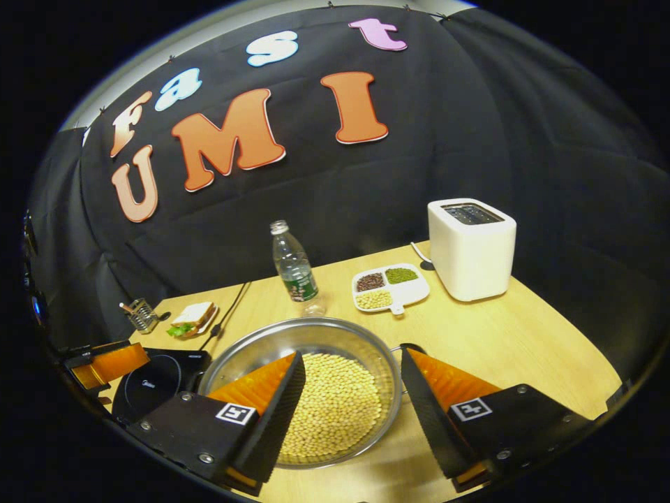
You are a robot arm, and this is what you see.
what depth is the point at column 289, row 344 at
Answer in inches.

roughly 12.3 inches

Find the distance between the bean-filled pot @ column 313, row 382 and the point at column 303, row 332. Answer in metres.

roughly 0.087 metres

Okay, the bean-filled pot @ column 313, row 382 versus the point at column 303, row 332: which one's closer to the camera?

the bean-filled pot @ column 313, row 382

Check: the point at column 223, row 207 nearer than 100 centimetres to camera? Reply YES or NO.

YES

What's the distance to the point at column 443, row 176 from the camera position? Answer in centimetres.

roughly 61.9 centimetres

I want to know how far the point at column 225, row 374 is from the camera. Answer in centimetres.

roughly 24.9 centimetres

